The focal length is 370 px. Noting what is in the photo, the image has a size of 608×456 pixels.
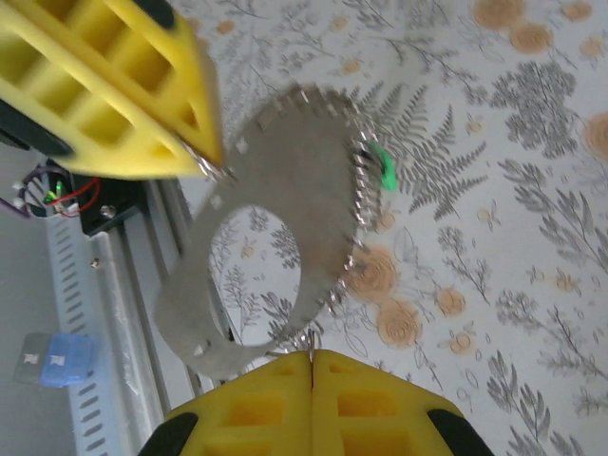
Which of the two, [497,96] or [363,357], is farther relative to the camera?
[497,96]

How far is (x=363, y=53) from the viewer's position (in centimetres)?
34.0

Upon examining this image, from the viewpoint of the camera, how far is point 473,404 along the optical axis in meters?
0.224

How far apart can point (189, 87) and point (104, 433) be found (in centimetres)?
30.3

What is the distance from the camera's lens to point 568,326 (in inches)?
8.76

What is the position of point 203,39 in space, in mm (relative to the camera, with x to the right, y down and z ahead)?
(-116, -212, 416)

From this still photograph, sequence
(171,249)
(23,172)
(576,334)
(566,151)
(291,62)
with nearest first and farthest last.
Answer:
(576,334)
(566,151)
(171,249)
(291,62)
(23,172)

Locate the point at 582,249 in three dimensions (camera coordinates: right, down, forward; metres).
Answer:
(0.176, 0.014, 0.234)

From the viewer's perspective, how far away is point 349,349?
0.257 meters

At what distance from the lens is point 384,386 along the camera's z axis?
0.233ft

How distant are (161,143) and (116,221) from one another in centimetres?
29.3

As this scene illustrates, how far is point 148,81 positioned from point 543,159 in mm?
265

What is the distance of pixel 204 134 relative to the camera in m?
0.105

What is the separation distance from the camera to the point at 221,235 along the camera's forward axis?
0.319 m

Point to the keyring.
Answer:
(284,180)

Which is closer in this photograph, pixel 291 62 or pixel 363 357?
pixel 363 357

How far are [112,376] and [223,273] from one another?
0.126m

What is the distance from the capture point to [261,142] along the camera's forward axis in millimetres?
118
